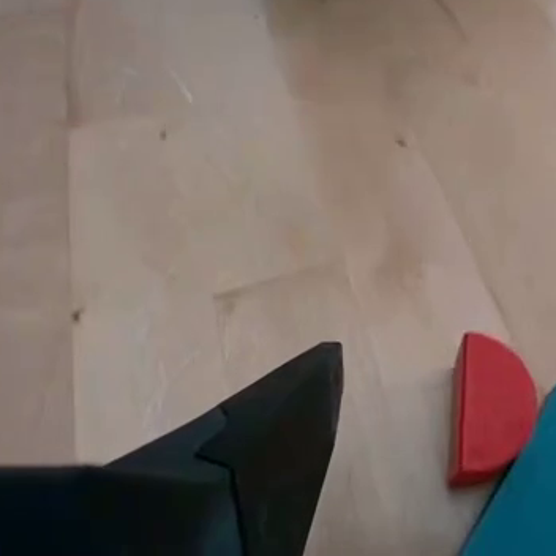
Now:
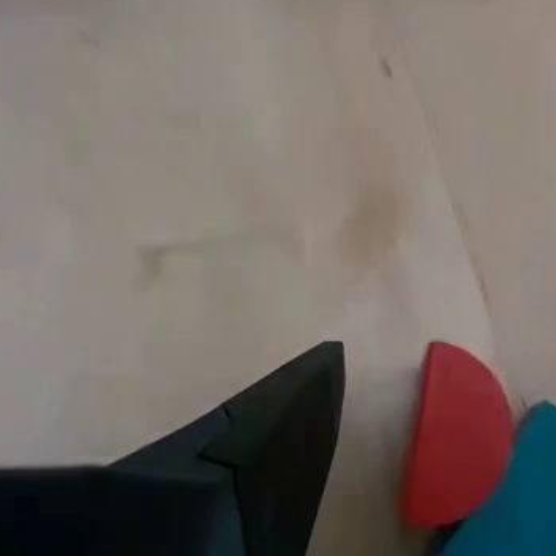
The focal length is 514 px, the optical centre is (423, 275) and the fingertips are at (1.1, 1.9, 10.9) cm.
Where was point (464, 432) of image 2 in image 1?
[498, 394]
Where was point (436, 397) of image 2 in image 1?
[474, 373]
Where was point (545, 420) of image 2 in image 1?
out of view
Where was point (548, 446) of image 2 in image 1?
out of view
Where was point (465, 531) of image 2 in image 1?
[504, 490]
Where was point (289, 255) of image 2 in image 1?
[335, 286]
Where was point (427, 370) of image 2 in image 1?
[464, 354]
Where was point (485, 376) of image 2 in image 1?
[511, 357]
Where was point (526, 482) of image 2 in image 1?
[551, 442]
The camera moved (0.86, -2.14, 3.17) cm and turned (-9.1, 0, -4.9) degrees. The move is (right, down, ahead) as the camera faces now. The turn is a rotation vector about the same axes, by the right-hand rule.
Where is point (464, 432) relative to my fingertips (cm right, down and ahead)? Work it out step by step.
In image 1: (498, 394)
Lens distortion: small
Without the rotation = (498, 394) rotated by (9.1, 0, 4.9) degrees = (489, 316)
Shift in y = 316 − 432 = -116 px
Pixels from centre = 316 − 275 = 41 px
Depth = (focal length × move down − pixels from centre × move ahead) / shift = (514 × (-2.14) − 41 × 3.17) / (-116) = (-1099.96 − 129.97) / (-116) = -1229.93 / (-116) = 10.6 cm
Right of the camera = (x − centre x) × depth / focal length = (464 − 423) × 10.6 / 514 = 0.8 cm
Down from the camera = (y − centre y) × depth / focal length = (432 − 275) × 10.6 / 514 = 3.2 cm
Offset = (right, down, depth) − fingertips = (0.8, 3.2, 10.6) − (1.1, 1.9, 10.9) = (-0.3, 1.3, -0.3) cm
Is that point where the fingertips would close? maybe
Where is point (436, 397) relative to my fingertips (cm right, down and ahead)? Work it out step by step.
In image 1: (474, 373)
Lens distortion: small
Without the rotation = (474, 373) rotated by (9.1, 0, 4.9) degrees = (468, 294)
Shift in y = 294 − 397 = -103 px
Pixels from centre = 294 − 275 = 19 px
Depth = (focal length × move down − pixels from centre × move ahead) / shift = (514 × (-2.14) − 19 × 3.17) / (-103) = (-1099.96 − 60.23) / (-103) = -1160.19 / (-103) = 11.3 cm
Right of the camera = (x − centre x) × depth / focal length = (436 − 423) × 11.3 / 514 = 0.3 cm
Down from the camera = (y − centre y) × depth / focal length = (397 − 275) × 11.3 / 514 = 2.7 cm
Offset = (right, down, depth) − fingertips = (0.3, 2.7, 11.3) − (1.1, 1.9, 10.9) = (-0.8, 0.8, 0.4) cm
Is that point where the fingertips would close? yes
